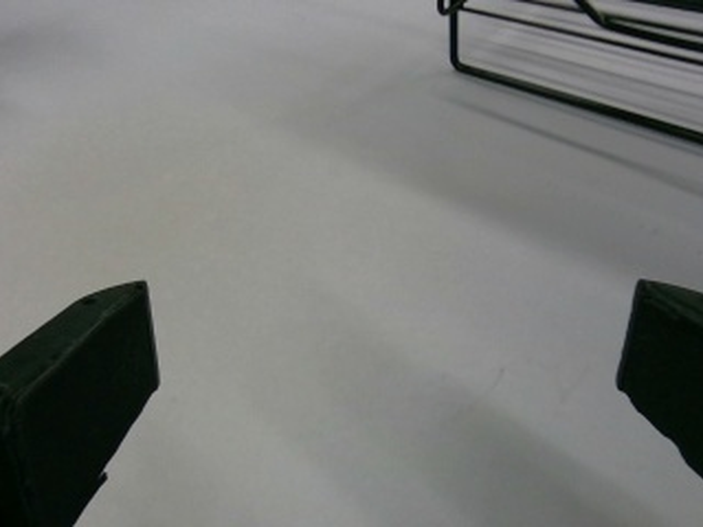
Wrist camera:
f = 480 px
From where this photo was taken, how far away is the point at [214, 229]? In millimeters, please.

Roughly 206 mm

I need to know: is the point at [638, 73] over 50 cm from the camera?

No

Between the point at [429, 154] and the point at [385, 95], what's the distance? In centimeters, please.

Roughly 5.3 cm

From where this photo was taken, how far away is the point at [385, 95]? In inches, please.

Roughly 9.8 in

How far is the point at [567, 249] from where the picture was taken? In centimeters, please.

Roughly 17.4 cm

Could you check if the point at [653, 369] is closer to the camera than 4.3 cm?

No

